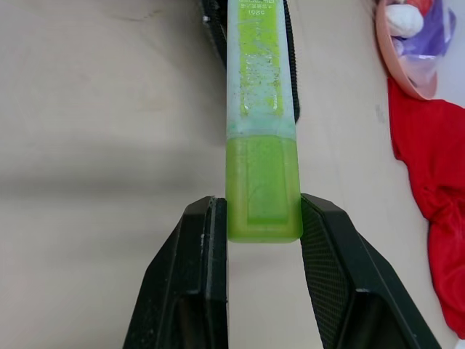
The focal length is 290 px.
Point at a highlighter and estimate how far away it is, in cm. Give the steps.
Pixel: (261, 131)
Edges: (226, 122), (296, 120)
Size in pixels = sqrt((296 - 226)^2 + (122 - 120)^2) = 70 px
True size: about 2.5 cm
Distance = focal length * true size / size in pixels = 290 * 2.5 / 70 = 10.4 cm
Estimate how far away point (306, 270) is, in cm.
8.6
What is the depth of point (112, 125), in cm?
18.6
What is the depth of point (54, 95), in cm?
16.8
